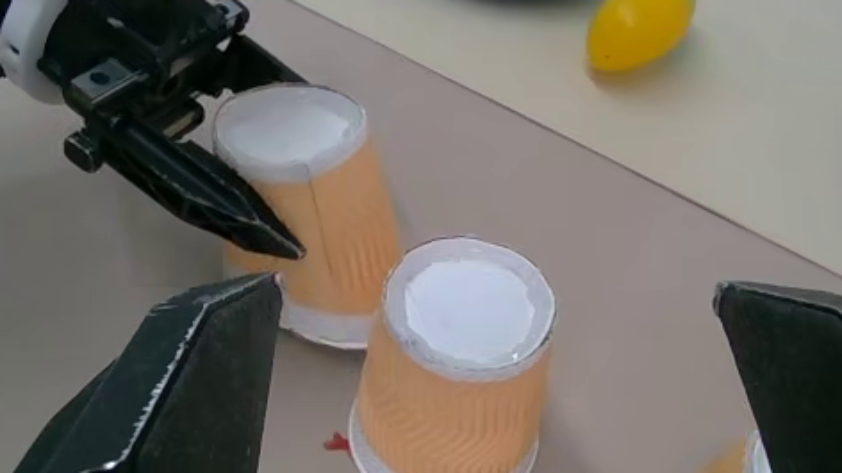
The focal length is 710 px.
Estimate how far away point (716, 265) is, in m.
0.36
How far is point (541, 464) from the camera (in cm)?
27.5
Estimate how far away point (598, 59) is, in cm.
44.0
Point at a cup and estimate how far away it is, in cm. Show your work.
Pixel: (295, 138)
Edges: (297, 85), (319, 341)
Apparent size = sqrt((319 - 297)**2 + (341 - 85)**2) = 257 px
Actual size ~ 9.9 cm
Depth = focal length * actual size / apparent size = 710 * 9.9 / 257 = 27.4 cm
